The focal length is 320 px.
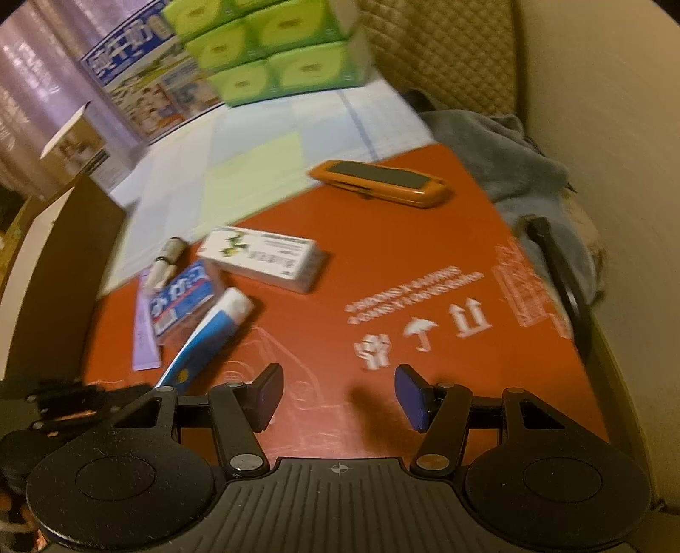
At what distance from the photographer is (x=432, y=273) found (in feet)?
0.794

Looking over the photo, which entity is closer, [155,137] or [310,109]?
[310,109]

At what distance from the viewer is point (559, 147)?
62.0 cm

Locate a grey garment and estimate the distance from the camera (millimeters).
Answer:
[510, 161], 515 millimeters

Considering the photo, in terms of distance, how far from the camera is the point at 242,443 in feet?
0.210

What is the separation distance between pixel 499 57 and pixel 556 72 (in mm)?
146

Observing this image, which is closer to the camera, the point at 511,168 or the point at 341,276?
the point at 341,276

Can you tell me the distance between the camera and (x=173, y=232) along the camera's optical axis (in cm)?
37.1

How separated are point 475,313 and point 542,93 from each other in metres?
0.753

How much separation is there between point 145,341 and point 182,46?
0.504 metres

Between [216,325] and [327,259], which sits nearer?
[216,325]

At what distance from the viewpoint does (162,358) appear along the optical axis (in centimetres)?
28.5

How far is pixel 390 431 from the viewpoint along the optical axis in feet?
0.652

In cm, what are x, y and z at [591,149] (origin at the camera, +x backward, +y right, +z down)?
(-50.5, 57.9, -33.3)

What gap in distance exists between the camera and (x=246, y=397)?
99 mm

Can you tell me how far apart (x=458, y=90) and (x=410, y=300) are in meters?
0.642

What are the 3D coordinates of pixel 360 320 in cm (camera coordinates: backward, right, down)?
(-24.3, 1.4, 2.1)

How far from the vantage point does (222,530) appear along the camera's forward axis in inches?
1.48

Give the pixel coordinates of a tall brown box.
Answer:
(46, 264)
